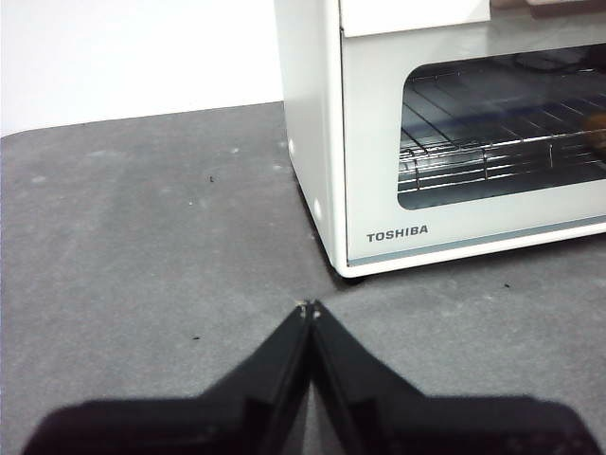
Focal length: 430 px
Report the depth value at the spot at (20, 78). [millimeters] Depth: 635 millimeters.
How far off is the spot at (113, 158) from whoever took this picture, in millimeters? Depth: 553 millimeters.
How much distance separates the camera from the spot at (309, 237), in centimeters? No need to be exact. Estimated at 38 centimeters.
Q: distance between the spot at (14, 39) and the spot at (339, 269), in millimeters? Close to 618 millimeters.
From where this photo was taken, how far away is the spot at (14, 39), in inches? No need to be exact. Around 24 inches.
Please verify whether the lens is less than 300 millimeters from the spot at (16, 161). No.
